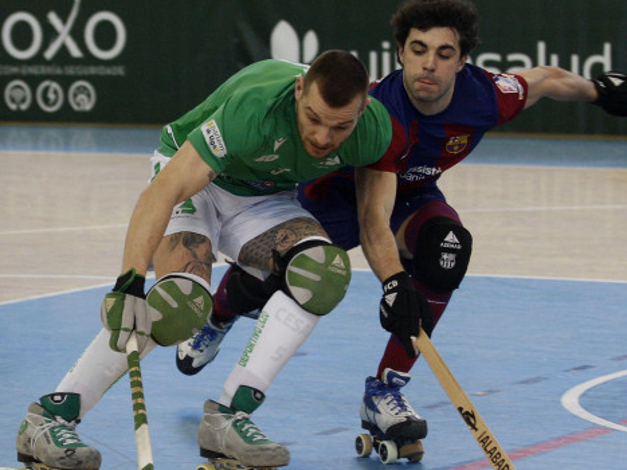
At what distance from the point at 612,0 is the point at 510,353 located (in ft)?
27.7

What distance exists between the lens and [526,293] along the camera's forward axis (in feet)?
30.2

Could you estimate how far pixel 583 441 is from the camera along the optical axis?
242 inches

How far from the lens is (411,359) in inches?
245

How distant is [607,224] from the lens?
37.7ft

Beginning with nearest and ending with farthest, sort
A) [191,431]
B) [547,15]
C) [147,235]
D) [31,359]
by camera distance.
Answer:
[147,235]
[191,431]
[31,359]
[547,15]

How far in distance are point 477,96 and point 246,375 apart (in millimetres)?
1500

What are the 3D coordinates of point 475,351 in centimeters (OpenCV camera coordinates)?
(69, 49, 778)

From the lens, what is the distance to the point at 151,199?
17.3 ft

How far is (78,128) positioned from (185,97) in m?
1.16

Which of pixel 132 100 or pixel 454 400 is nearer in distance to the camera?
pixel 454 400

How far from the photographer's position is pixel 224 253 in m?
6.13

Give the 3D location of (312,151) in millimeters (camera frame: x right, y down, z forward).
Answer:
(-4, -250, 5435)

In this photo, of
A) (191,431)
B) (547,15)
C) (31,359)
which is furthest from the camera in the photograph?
(547,15)

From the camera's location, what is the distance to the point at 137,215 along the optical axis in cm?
528

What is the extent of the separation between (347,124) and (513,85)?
1.52m

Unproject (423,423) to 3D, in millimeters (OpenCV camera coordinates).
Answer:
(359, 615, 5989)

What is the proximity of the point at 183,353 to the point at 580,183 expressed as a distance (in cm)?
671

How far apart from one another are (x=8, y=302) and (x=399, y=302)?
3894 mm

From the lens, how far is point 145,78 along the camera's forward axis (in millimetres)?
17191

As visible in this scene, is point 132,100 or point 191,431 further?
point 132,100

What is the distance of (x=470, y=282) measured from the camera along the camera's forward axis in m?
9.53

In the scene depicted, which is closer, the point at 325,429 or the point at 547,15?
the point at 325,429
